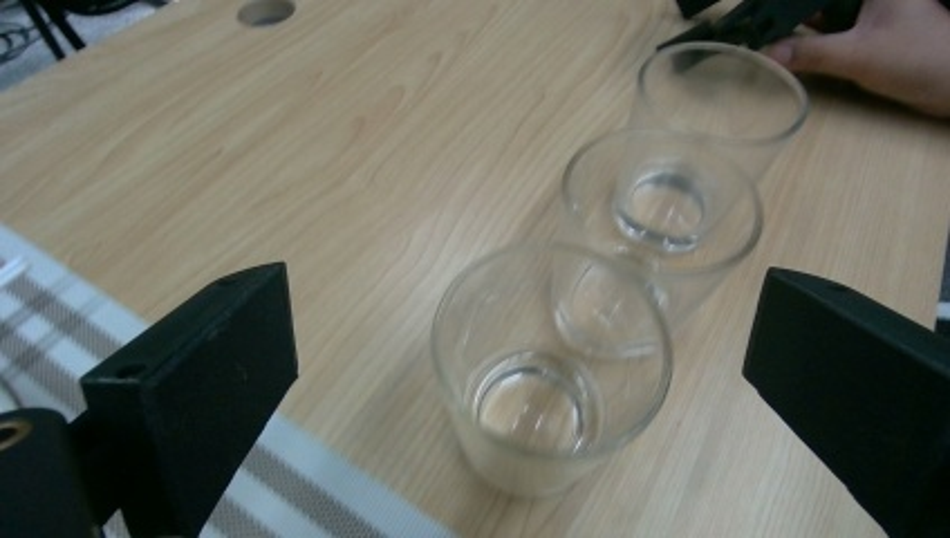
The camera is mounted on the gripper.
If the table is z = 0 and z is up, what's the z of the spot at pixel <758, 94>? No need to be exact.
7 centimetres
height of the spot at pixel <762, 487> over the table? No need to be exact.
0 centimetres
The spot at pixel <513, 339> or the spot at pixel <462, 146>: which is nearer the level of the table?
the spot at pixel <462, 146>
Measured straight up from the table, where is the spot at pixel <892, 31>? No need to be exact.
5 centimetres
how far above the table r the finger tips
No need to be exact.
12 centimetres
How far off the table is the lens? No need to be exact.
22 centimetres
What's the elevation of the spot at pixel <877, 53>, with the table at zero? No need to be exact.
4 centimetres
